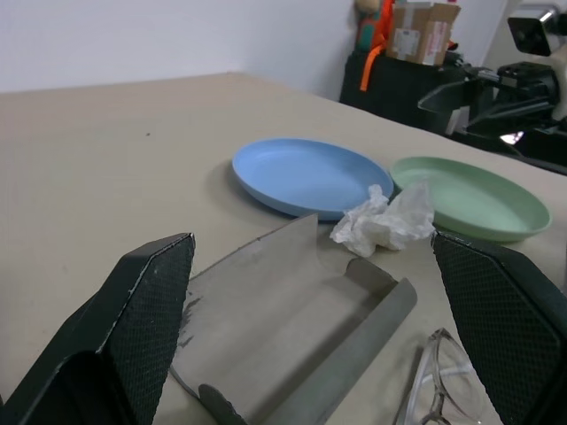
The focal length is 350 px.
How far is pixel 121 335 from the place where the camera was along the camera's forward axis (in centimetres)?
6.1

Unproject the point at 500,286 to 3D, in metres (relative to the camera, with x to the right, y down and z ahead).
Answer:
(0.044, 0.014, 0.070)

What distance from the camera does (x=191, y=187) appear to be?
39.0 centimetres

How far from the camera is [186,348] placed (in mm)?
221

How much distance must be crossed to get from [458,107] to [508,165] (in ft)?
1.089

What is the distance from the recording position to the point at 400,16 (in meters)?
1.238

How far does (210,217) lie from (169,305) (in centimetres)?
26.8

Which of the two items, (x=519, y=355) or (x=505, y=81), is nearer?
(x=519, y=355)

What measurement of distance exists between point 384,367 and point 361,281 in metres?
0.074

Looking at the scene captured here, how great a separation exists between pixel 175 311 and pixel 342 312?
0.193 m

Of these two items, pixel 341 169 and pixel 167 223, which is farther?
pixel 341 169

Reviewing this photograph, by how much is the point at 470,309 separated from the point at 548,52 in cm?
35.8

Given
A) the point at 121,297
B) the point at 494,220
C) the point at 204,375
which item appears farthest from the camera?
the point at 494,220

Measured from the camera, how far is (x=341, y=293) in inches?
10.90

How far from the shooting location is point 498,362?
7.1 cm

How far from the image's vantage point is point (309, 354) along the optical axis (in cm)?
22.5

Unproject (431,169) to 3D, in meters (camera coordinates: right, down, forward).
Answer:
(0.220, -0.068, 0.516)

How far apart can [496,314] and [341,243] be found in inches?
10.45

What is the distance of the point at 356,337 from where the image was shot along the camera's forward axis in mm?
205

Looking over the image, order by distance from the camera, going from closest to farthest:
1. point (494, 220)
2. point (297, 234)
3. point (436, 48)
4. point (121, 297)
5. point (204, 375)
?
point (121, 297) → point (204, 375) → point (297, 234) → point (494, 220) → point (436, 48)

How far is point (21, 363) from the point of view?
7.90 inches

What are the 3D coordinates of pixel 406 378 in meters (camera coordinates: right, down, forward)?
(0.078, 0.104, 0.222)

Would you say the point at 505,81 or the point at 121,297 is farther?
the point at 505,81
